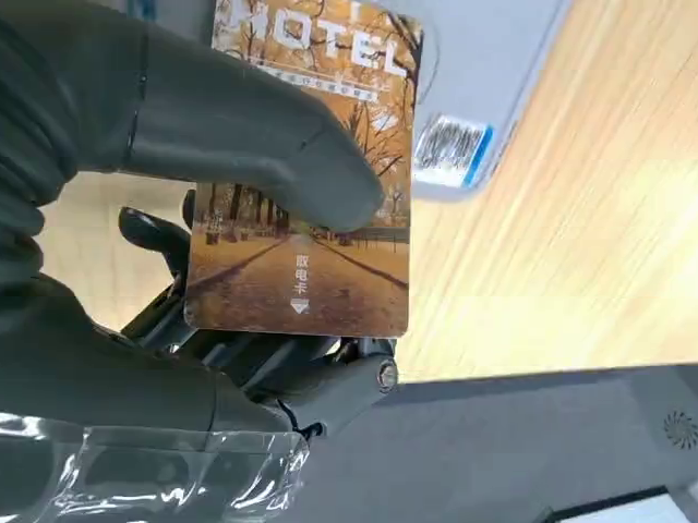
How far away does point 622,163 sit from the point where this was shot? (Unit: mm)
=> Close to 204mm.
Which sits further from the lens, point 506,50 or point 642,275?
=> Point 642,275, by depth.
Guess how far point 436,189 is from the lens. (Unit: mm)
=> Its depth is about 168mm.
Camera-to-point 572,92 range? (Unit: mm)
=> That's 173mm.
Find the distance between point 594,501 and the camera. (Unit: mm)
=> That's 2881mm.
